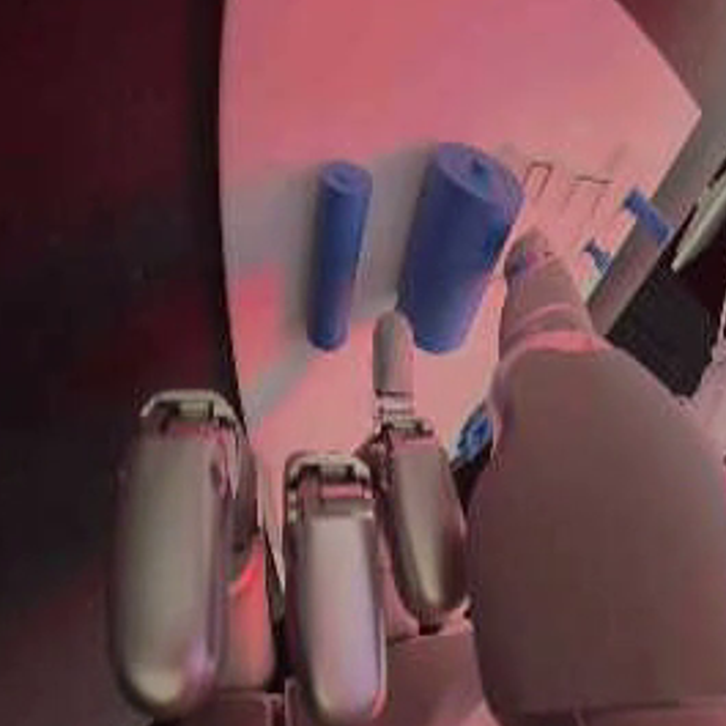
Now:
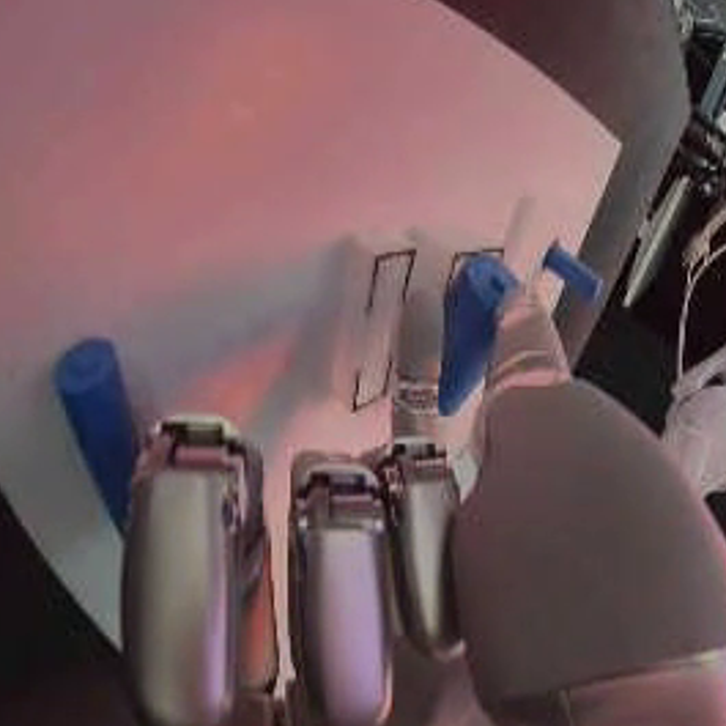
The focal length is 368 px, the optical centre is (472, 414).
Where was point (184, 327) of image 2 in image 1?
[387, 176]
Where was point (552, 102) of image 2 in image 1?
[653, 68]
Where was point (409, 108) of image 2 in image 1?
[561, 55]
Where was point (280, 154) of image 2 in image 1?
[480, 67]
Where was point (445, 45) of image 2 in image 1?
[592, 13]
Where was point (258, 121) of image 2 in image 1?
[473, 39]
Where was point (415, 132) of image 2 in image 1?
[560, 74]
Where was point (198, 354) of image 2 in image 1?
[389, 201]
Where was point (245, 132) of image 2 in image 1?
[463, 44]
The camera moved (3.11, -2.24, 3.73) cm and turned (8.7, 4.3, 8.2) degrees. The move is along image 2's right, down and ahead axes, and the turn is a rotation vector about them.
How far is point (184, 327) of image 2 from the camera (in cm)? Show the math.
Same point in image 1: (387, 176)
Lens distortion: too large to triangulate
Depth ≈ 7.7 cm
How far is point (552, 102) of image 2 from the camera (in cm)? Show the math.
Same point in image 1: (653, 68)
Lens distortion: too large to triangulate
Depth ≈ 16.3 cm
